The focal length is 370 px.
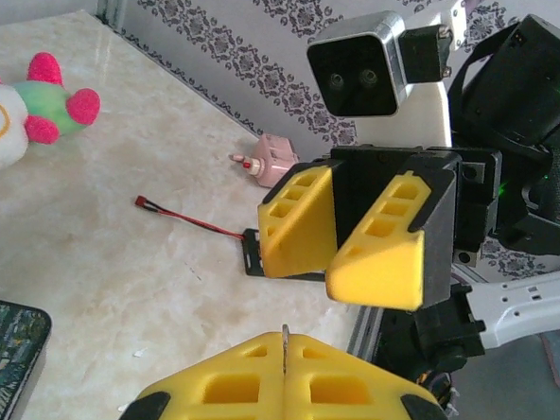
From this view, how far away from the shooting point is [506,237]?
10.24 inches

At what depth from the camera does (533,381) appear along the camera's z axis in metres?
0.623

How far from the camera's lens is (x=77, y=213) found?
0.442 meters

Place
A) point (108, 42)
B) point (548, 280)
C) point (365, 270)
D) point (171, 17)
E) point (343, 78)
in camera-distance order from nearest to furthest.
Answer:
point (365, 270)
point (343, 78)
point (548, 280)
point (108, 42)
point (171, 17)

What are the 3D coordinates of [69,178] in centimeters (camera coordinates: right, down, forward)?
(-26.4, -4.0, 46.7)

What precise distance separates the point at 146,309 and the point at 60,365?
95mm

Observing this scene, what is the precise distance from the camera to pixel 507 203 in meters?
0.249

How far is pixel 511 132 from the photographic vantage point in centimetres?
21.7

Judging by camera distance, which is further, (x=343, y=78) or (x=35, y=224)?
(x=35, y=224)

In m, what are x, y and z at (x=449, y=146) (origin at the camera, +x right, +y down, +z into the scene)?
(0.088, -0.033, 0.193)

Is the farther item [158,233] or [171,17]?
[171,17]

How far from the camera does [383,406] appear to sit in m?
0.060

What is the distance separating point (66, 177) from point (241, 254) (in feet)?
0.798

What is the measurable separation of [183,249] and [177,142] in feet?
0.664

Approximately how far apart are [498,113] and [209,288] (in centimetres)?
36.0

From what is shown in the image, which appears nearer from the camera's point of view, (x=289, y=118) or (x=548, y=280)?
(x=548, y=280)

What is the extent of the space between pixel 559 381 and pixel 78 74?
0.958 meters

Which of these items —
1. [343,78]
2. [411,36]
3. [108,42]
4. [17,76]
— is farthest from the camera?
[108,42]

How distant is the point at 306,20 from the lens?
633 millimetres

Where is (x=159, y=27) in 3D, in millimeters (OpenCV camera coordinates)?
(-242, -366, 751)

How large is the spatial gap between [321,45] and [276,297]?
0.376 meters

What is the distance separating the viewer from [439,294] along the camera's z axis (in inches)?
6.21

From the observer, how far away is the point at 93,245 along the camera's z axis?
427 mm
